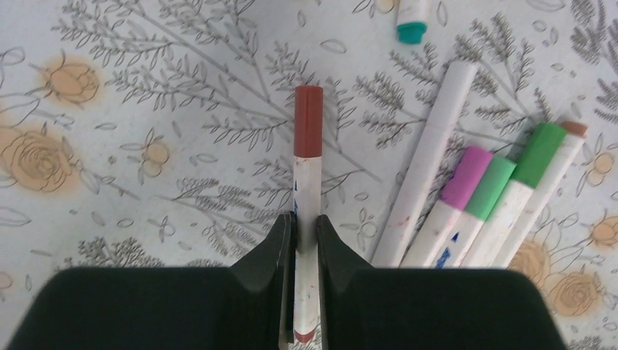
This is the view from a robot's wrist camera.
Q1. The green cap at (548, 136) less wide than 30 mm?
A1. Yes.

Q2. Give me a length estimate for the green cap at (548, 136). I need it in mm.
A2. Approximately 30 mm.

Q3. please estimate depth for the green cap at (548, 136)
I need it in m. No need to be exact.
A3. Approximately 0.14 m.

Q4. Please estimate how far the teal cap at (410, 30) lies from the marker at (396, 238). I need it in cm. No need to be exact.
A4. Approximately 9 cm.

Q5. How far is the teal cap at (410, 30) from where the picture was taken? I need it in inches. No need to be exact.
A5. Approximately 5 in.

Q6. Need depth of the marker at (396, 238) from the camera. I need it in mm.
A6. Approximately 149 mm.

